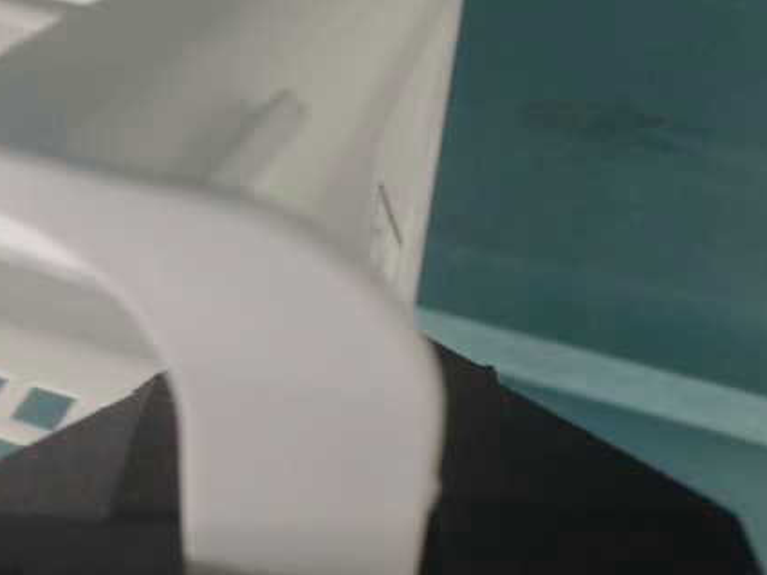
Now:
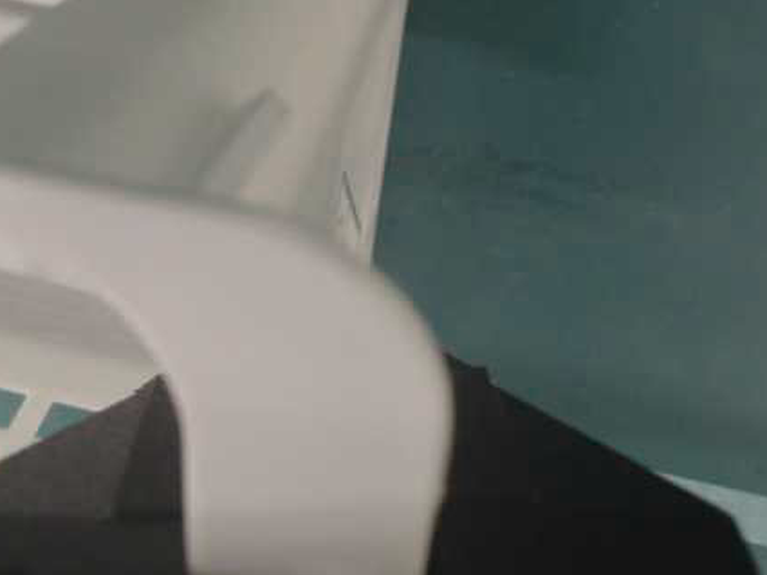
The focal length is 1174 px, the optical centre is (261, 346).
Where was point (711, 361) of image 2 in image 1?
out of view
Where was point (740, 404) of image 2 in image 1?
out of view
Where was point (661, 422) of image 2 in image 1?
[765, 348]
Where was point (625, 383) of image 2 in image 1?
[736, 311]
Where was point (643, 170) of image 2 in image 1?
[765, 123]
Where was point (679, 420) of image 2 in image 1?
out of view
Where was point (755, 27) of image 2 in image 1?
out of view
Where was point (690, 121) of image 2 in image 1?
out of view
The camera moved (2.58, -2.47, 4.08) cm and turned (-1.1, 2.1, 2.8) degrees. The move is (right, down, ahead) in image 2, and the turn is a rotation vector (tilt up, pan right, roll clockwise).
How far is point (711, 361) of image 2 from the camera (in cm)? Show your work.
Match in image 1: out of view, so can't triangulate
Estimated depth ≈ 21.6 cm
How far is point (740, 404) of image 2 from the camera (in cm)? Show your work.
Match in image 1: out of view, so can't triangulate
Estimated depth ≈ 21.9 cm
